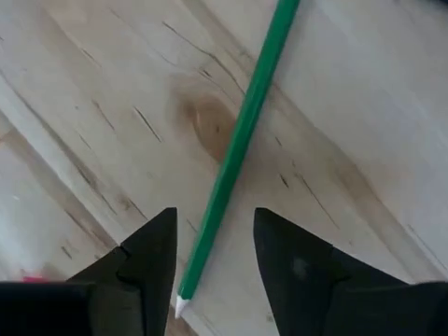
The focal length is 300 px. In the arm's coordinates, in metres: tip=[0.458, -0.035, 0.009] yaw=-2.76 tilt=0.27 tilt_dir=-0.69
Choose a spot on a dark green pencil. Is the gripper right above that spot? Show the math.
Dark green pencil: pixel (243, 140)
Where the gripper would land: (223, 212)
Gap right in the picture ≈ 0.007 m
Gap up in the picture ≈ 0.029 m
Picture right, in the arm's axes = (cos(yaw), sin(yaw)) = (cos(-2.76), sin(-2.76)) = (-0.928, -0.372)
Picture up, in the arm's axes = (-sin(yaw), cos(yaw)) = (0.372, -0.928)
Move = gap right × picture right + gap up × picture up = 0.007 × (-0.928, -0.372) + 0.029 × (0.372, -0.928) = (0.004, -0.030) m
Goal = tip + move = (0.458, -0.035) + (0.004, -0.030) = (0.462, -0.065) m
Length of the move = √(0.004² + (-0.030)²) = 0.030 m
Lined up (within 0.02 m)? 0.030 ≥ 0.02, so no
